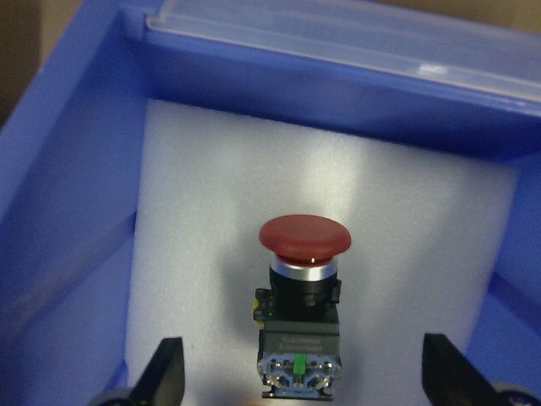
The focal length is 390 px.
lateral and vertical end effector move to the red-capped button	Right by 0.0 centimetres and up by 4.2 centimetres.
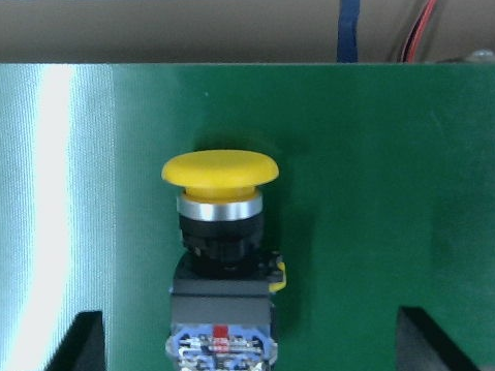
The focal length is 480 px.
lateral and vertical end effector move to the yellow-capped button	Left by 1.1 centimetres and up by 4.7 centimetres.
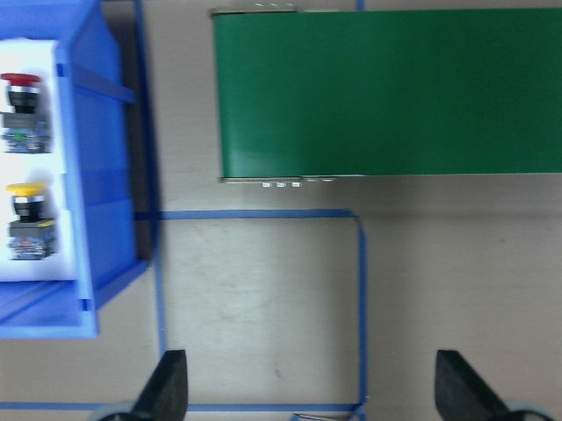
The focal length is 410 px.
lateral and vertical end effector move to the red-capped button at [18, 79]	Left by 27.1 centimetres and up by 15.9 centimetres.
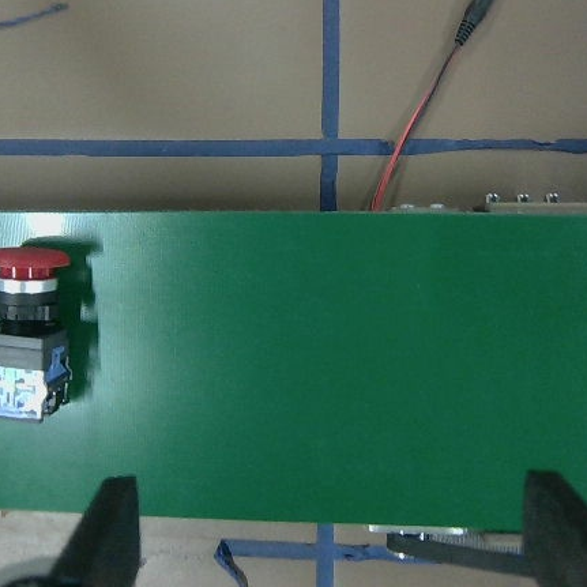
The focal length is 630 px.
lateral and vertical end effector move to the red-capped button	Left by 12.8 centimetres and up by 4.2 centimetres.
